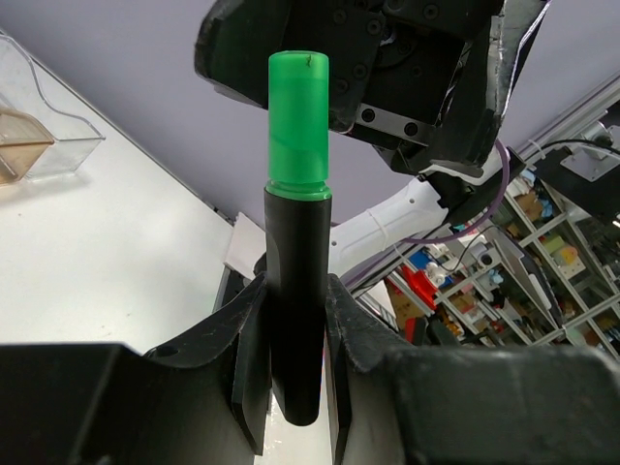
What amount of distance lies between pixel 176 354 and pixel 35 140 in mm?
408

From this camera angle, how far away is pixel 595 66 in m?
0.656

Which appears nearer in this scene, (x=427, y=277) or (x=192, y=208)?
(x=192, y=208)

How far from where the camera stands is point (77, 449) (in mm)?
34

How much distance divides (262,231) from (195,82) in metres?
0.309

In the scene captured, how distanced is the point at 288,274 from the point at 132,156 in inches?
23.39

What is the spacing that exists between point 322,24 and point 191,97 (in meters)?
0.568

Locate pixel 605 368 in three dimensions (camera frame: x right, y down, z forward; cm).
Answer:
(2.6, 1.2, 3.3)

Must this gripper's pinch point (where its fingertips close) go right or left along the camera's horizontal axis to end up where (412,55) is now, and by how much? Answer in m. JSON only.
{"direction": "right", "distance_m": 0.050}

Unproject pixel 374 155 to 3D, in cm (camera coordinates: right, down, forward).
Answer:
(11.9, -16.0, 73.6)

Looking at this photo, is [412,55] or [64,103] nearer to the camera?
[412,55]

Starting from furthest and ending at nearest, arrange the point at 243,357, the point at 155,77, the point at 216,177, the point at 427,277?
the point at 427,277, the point at 216,177, the point at 155,77, the point at 243,357

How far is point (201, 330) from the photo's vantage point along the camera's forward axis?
0.088 m

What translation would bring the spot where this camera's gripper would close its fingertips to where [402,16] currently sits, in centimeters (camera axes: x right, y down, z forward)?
(4.3, -10.7, 0.4)

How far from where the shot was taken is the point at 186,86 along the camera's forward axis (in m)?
0.651

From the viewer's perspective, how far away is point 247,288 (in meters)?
0.123

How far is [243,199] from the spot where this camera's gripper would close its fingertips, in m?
0.633

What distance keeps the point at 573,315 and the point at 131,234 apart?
195.49 inches

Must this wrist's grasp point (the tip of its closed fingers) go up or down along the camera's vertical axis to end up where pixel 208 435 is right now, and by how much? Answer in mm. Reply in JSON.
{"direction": "down", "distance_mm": 18}

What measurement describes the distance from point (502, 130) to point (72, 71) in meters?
0.768

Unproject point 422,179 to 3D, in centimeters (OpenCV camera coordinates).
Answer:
(14.9, -7.9, 51.4)

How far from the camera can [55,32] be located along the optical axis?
0.602 m

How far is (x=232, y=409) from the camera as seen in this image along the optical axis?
0.261 feet

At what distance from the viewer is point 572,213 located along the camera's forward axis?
381.2 cm

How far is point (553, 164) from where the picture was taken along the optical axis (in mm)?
792

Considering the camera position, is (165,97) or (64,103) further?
(165,97)

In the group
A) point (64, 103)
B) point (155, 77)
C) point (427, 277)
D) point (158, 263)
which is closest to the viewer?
point (158, 263)
